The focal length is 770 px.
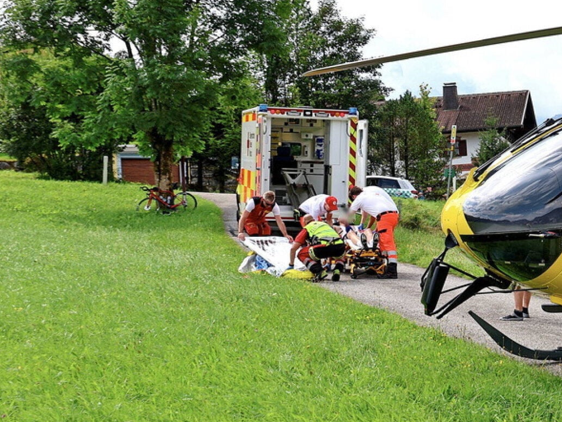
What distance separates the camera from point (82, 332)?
282 inches

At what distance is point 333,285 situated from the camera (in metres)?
11.1

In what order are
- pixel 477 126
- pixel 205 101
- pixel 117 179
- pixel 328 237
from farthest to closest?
pixel 477 126 > pixel 117 179 > pixel 205 101 > pixel 328 237

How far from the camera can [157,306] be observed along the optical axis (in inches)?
327

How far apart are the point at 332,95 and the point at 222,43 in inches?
701

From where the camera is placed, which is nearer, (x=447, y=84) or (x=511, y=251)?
(x=511, y=251)

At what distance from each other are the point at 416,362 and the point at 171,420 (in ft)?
7.23

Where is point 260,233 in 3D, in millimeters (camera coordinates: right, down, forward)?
(-368, 406, 13629)

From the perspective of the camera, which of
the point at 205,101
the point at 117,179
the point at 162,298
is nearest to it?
the point at 162,298

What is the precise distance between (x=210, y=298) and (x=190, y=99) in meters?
12.0

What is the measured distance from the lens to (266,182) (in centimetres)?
1581

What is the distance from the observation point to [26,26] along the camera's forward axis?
19701 mm

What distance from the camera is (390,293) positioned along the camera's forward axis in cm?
1056

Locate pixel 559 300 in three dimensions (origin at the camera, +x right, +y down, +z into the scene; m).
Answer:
(2.13, 0.68, 5.87)

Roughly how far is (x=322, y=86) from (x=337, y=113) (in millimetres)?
22962

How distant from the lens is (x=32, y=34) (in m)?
19.8

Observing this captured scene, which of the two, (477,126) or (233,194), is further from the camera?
(477,126)

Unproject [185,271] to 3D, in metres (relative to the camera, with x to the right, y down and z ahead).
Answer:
(-1.36, 0.87, 10.92)

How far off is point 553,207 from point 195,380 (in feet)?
9.63

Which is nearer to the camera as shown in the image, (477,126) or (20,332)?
(20,332)

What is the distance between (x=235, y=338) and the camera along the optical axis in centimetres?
697

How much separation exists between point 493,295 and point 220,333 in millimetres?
4892

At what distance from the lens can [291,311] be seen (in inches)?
324
